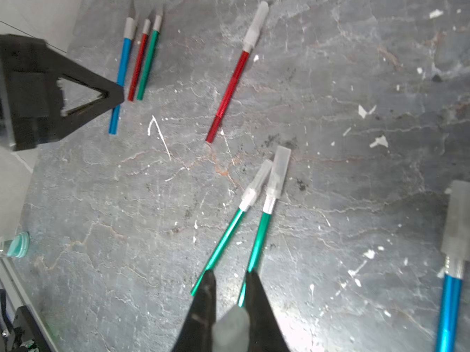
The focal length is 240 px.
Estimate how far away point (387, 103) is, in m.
0.169
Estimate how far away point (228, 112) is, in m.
0.245
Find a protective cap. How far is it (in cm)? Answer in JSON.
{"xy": [461, 212], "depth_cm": 13.2}
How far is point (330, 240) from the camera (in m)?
0.175
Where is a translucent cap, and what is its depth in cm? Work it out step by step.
Pixel: (281, 160)
Edge pixels: (272, 196), (284, 147)
Apparent size = sqrt((284 - 272)^2 + (196 - 147)^2) = 50 px
True size: about 3.9 cm
Depth = focal length * true size / apparent size = 240 * 3.9 / 50 = 18.7 cm
